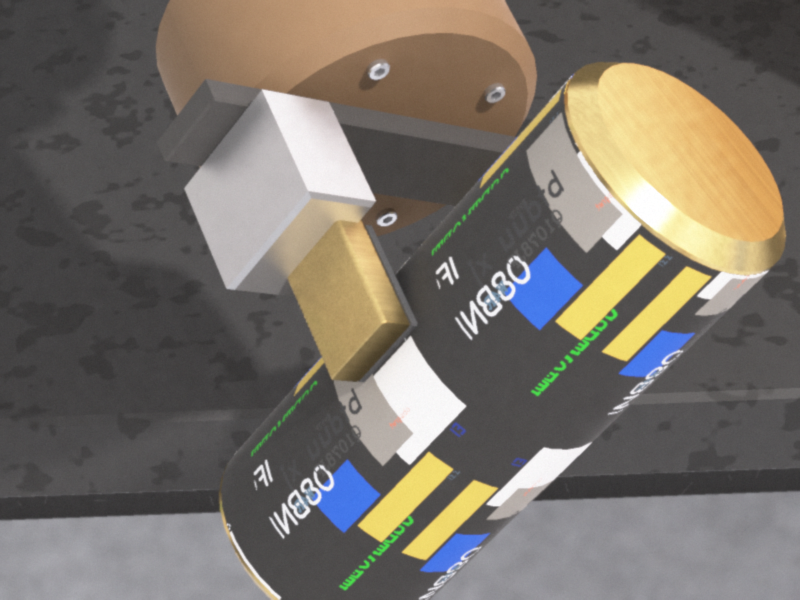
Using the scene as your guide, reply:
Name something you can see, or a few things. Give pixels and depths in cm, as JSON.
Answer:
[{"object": "can", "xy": [510, 341], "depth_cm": 45.0}]

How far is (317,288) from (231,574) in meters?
1.306

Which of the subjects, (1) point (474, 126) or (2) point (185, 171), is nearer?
(1) point (474, 126)

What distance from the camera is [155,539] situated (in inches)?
70.55

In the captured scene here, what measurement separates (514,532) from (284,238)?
132.7 cm

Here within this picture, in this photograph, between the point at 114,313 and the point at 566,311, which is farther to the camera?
the point at 114,313

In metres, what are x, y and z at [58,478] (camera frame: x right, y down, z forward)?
(-0.096, 0.050, 0.659)

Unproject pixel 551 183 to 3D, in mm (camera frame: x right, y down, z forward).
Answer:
(28, -22, 439)

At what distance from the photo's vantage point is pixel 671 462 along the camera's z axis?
65.4 centimetres

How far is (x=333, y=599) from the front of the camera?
494 mm

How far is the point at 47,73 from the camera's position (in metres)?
0.794

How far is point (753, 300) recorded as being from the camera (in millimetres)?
673

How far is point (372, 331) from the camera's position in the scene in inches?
18.05

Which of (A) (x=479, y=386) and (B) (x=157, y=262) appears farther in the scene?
(B) (x=157, y=262)

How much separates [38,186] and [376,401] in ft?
0.968

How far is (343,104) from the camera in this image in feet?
1.639

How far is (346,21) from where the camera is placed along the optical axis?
0.486m
